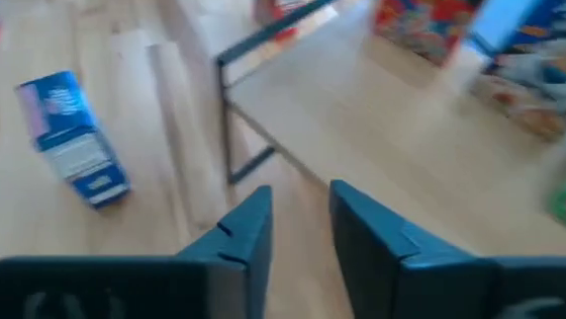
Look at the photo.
How far away is the blue cereal box at column 67, row 135 from the hand's fingertips?
(a) 0.215 meters (b) 0.710 meters (c) 0.118 meters (d) 0.390 meters
a
